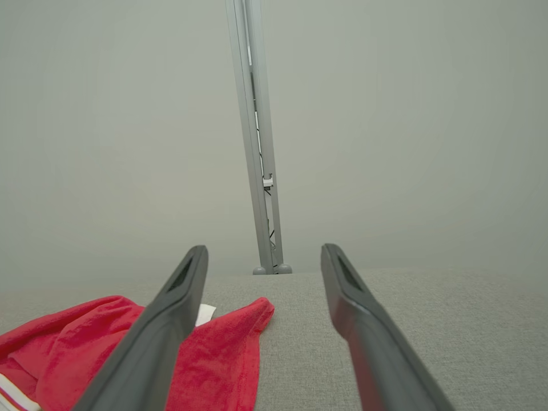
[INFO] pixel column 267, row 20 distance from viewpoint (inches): 23
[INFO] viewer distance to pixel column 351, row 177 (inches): 27
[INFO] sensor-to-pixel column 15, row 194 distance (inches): 29
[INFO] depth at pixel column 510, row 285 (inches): 16
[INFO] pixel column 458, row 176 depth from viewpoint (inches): 26
